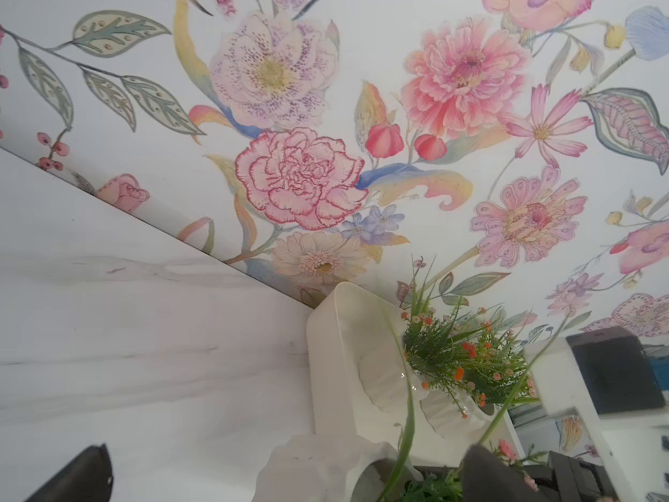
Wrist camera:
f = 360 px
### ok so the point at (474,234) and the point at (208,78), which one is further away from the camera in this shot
the point at (474,234)

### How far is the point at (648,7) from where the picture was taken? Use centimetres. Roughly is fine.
about 36cm

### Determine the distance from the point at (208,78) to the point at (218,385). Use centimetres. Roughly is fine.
about 30cm

